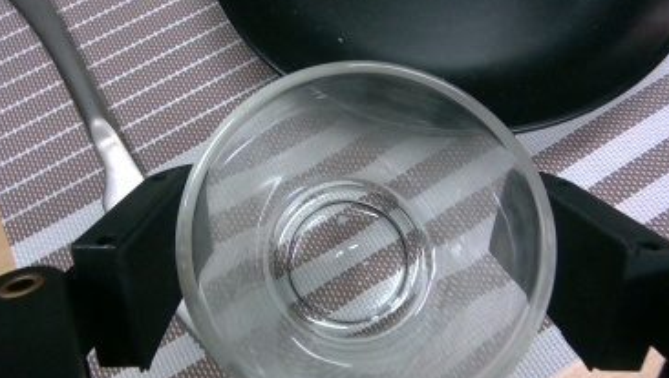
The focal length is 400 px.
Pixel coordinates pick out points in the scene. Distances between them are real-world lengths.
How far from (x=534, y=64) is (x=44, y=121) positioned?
21.7 cm

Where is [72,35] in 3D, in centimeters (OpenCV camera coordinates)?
(-12.8, -7.5, 18.4)

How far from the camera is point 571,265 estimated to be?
81mm

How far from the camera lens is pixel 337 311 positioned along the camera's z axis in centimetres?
14.3

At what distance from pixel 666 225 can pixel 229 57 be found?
19.6 cm

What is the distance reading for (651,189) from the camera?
16.6 cm

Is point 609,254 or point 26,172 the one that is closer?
point 609,254

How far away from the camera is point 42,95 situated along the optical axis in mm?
176

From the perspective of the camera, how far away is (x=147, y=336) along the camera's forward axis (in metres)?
0.07

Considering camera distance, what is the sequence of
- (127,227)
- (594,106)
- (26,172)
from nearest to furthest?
1. (127,227)
2. (594,106)
3. (26,172)

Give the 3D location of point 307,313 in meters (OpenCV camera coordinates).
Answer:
(-0.010, 0.044, 0.142)

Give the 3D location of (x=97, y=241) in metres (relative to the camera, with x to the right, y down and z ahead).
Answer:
(-0.041, 0.009, 0.067)

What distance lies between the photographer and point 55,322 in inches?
2.21

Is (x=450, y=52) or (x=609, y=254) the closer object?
(x=609, y=254)

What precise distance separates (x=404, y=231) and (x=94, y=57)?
0.16m

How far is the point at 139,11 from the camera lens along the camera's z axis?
187 millimetres

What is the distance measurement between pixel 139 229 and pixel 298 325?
82mm

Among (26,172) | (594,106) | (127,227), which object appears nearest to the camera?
(127,227)

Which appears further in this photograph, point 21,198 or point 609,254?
point 21,198

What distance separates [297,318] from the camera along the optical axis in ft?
0.46

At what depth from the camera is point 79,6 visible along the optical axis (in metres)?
0.19

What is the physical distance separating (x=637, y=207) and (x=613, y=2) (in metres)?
0.09

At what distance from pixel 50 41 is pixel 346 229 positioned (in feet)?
0.54
